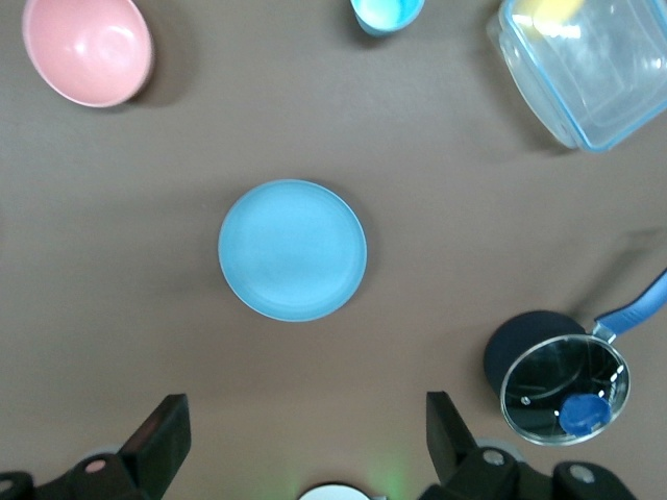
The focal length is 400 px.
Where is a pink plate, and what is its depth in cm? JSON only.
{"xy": [89, 47], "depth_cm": 48.2}
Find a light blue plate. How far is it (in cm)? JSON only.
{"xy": [293, 242], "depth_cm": 56.7}
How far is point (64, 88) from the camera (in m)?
0.473
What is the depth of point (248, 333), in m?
0.610
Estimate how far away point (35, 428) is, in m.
0.662
